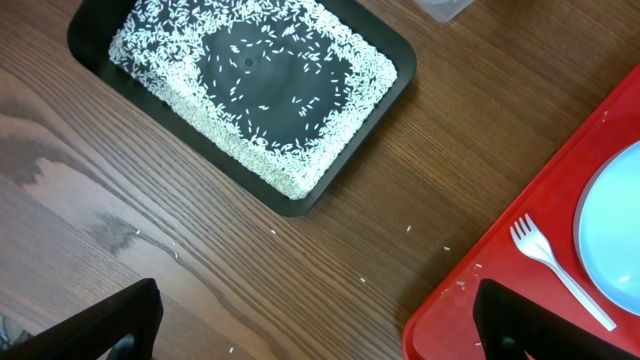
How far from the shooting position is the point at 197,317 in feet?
1.169

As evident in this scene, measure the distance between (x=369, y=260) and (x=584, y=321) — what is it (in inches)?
9.03

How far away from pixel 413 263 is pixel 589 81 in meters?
0.241

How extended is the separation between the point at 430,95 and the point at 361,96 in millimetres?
67

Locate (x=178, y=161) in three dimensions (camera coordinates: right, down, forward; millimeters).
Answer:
(-147, -20, 335)

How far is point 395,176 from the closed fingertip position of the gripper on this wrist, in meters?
0.245

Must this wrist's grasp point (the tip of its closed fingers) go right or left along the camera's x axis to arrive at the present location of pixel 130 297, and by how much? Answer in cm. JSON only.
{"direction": "left", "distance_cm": 4.7}

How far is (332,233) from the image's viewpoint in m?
0.336

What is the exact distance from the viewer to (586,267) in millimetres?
310

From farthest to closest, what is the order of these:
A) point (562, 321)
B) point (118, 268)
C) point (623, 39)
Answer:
point (118, 268), point (623, 39), point (562, 321)

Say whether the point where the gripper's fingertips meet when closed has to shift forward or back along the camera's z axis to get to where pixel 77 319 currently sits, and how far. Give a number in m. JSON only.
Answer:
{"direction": "back", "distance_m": 0.027}

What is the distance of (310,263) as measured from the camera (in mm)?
341

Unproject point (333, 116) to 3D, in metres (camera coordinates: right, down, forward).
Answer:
(0.013, -0.062, 0.316)

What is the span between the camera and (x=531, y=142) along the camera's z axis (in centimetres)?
31.3

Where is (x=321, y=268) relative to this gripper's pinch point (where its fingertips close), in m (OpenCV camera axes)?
(0.002, 0.058, 0.246)

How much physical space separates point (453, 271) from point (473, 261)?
0.022 meters

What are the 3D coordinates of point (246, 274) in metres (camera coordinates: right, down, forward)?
(-0.079, 0.100, 0.347)

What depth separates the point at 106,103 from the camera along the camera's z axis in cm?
33.1

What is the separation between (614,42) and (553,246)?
19.9 centimetres

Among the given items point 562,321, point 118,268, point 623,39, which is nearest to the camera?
point 562,321

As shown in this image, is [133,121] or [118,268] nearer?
[133,121]

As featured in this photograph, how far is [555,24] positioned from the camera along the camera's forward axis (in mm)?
299

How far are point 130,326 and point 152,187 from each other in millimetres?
291

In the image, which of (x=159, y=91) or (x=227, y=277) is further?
(x=227, y=277)

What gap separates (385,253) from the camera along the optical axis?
335 mm

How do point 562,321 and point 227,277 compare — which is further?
point 227,277

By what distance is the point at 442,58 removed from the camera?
30.8cm
